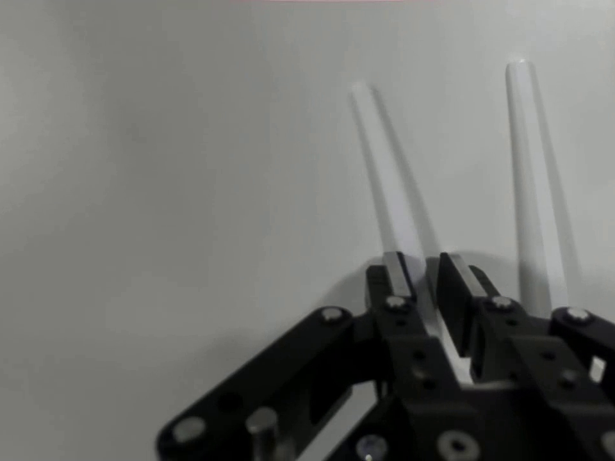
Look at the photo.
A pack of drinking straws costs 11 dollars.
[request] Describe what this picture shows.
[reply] A dark mechanical gripper reaches over a pale surface where two slim white sticks are lying.
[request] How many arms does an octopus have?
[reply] An octopus has eight arms.
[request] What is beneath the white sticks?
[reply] The white sticks are on a plain, pale surface.
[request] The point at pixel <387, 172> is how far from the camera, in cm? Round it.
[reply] Roughly 16 cm
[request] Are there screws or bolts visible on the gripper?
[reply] Yes, there are several.
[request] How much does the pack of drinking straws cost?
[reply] The pack costs 11 dollars.
